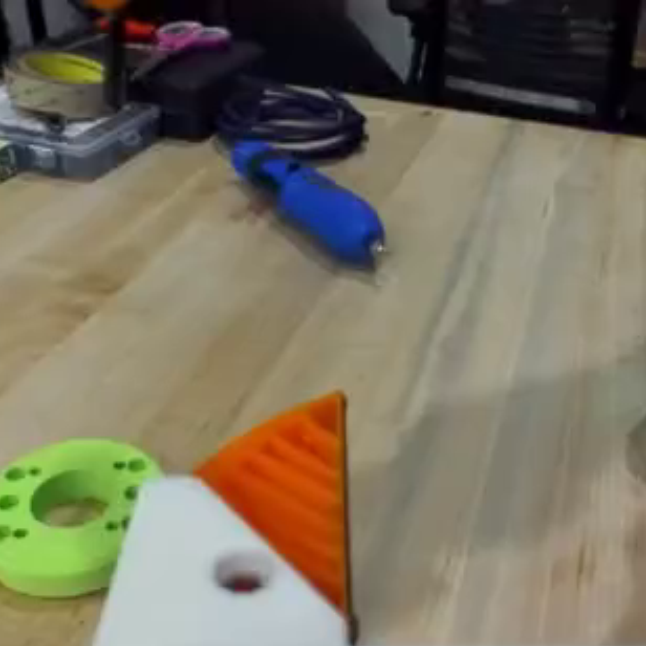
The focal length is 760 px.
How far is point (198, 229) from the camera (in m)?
0.63
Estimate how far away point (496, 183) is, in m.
0.73
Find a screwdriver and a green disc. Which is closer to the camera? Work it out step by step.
Screwdriver: pixel (326, 210), depth ≈ 58.5 cm
Green disc: pixel (51, 514), depth ≈ 37.3 cm
Compare the depths: 37.3 < 58.5
Closer to the camera: green disc
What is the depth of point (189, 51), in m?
0.81
